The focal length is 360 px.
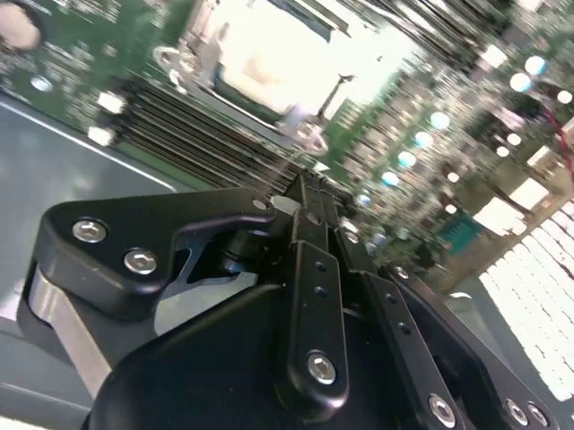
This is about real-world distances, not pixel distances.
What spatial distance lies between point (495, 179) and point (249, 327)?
0.617 ft

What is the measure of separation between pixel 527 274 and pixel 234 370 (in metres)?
0.181

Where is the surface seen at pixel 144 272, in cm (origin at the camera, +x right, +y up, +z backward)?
(-2.7, -1.1, -6.8)

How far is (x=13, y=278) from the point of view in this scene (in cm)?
27.7

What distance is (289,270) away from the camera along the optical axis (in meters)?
0.091

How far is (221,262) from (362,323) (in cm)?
4.5

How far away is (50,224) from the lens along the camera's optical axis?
6.7 cm

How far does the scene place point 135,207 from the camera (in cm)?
8.3

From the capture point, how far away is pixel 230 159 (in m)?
0.209

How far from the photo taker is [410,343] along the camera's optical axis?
3.11 inches

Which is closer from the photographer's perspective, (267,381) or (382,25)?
(267,381)

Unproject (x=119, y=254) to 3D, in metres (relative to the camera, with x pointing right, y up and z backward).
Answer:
(-0.032, -0.008, -0.069)

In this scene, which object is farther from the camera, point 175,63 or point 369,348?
point 175,63

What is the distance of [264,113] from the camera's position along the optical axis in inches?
7.50

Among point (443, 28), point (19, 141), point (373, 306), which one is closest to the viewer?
point (373, 306)

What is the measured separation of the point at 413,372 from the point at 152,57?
18.2cm

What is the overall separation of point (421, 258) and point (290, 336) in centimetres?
19.3

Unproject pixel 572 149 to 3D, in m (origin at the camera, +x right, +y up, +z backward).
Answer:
(0.152, 0.034, -0.186)

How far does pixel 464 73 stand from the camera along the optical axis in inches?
6.65

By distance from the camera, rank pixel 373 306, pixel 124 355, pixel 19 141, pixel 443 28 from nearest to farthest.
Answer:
pixel 124 355 → pixel 373 306 → pixel 443 28 → pixel 19 141

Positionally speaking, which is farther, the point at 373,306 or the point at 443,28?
the point at 443,28

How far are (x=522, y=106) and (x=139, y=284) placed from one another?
0.206 metres

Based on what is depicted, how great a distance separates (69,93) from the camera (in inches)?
7.51
